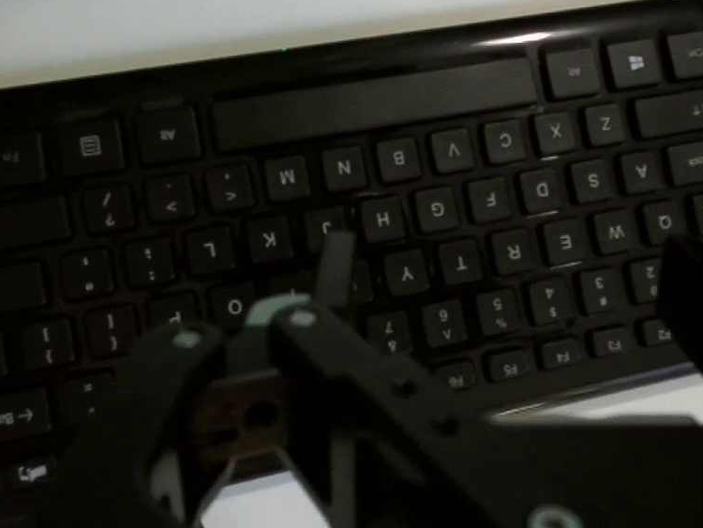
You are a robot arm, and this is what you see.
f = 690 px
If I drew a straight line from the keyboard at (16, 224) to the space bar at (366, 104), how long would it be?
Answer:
They're about 118 millimeters apart.
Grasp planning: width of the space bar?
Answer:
I'd put it at 16 millimeters.
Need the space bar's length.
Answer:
111 millimeters end to end.
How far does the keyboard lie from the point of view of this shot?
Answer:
About 217 millimeters.
